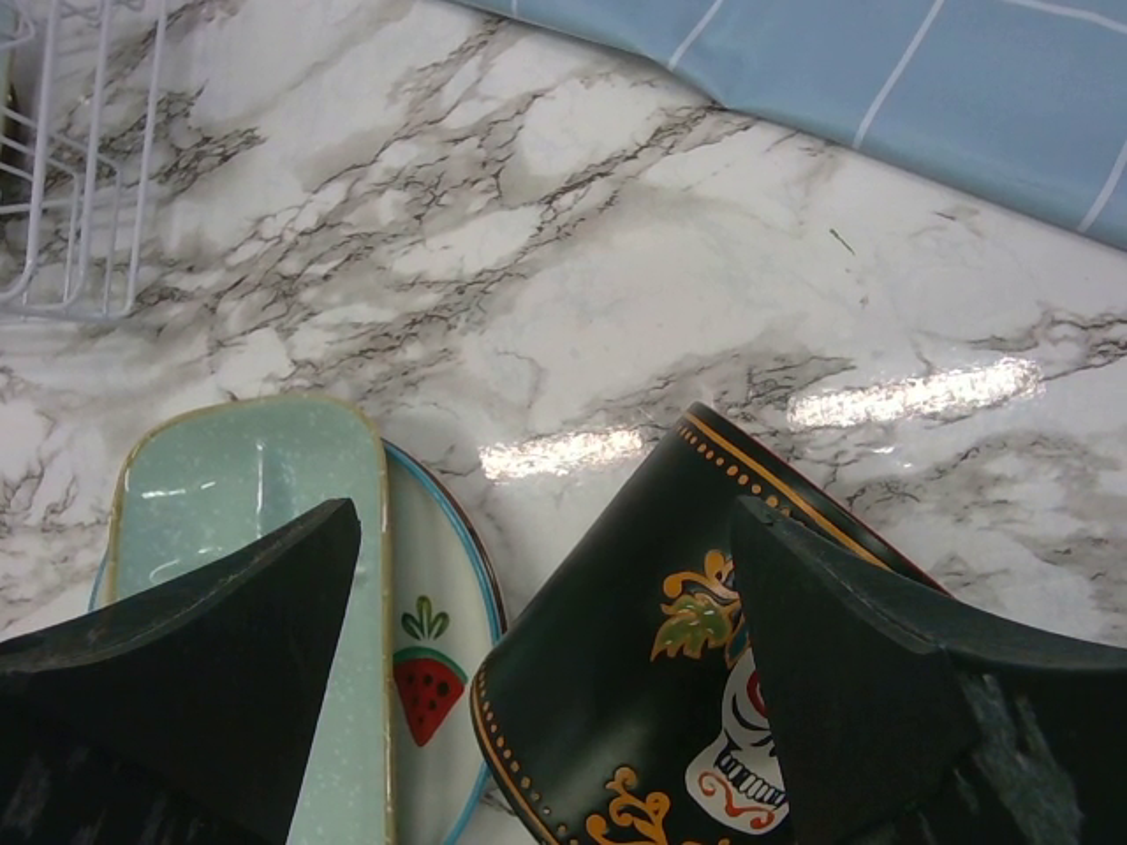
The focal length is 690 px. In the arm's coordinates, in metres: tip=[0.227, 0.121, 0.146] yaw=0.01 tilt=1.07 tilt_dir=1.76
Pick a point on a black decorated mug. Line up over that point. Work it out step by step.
Black decorated mug: at (620, 713)
Going straight down, the gripper lands at: (601, 523)
Error right in the image ≈ 0.009 m
Error up in the image ≈ -0.047 m
Image right, in the arm's axes = (cos(yaw), sin(yaw)) = (cos(0.01), sin(0.01)) = (1.000, 0.010)
Image up, in the arm's axes = (-sin(yaw), cos(yaw)) = (-0.010, 1.000)
Move = error right × image right + error up × image up = 0.009 × (1.000, 0.010) + (-0.047) × (-0.010, 1.000) = (0.009, -0.047) m
Target = tip + move = (0.227, 0.121) + (0.009, -0.047) = (0.236, 0.074) m
Length of the move = √(0.009² + (-0.047)²) = 0.048 m
Already lined up (within 0.02 m)? 0.048 ≥ 0.02, so no
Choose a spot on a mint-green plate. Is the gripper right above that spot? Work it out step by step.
Mint-green plate: at (224, 474)
Going straight down, the gripper lands at: (601, 523)
Error right in the image ≈ -0.178 m
Error up in the image ≈ 0.025 m
Image right, in the arm's axes = (cos(yaw), sin(yaw)) = (cos(0.01), sin(0.01)) = (1.000, 0.010)
Image up, in the arm's axes = (-sin(yaw), cos(yaw)) = (-0.010, 1.000)
Move = error right × image right + error up × image up = -0.178 × (1.000, 0.010) + 0.025 × (-0.010, 1.000) = (-0.178, 0.023) m
Target = tip + move = (0.227, 0.121) + (-0.178, 0.023) = (0.049, 0.144) m
Length of the move = √((-0.178)² + 0.023²) = 0.179 m
Lined up (within 0.02 m)? 0.179 ≥ 0.02, so no
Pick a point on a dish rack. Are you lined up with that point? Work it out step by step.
Dish rack: at (76, 171)
Going straight down, the gripper lands at: (601, 523)
Error right in the image ≈ -0.327 m
Error up in the image ≈ 0.208 m
Image right, in the arm's axes = (cos(yaw), sin(yaw)) = (cos(0.01), sin(0.01)) = (1.000, 0.010)
Image up, in the arm's axes = (-sin(yaw), cos(yaw)) = (-0.010, 1.000)
Move = error right × image right + error up × image up = -0.327 × (1.000, 0.010) + 0.208 × (-0.010, 1.000) = (-0.329, 0.205) m
Target = tip + move = (0.227, 0.121) + (-0.329, 0.205) = (-0.102, 0.326) m
Length of the move = √((-0.329)² + 0.205²) = 0.388 m
Lined up (within 0.02 m)? 0.388 ≥ 0.02, so no
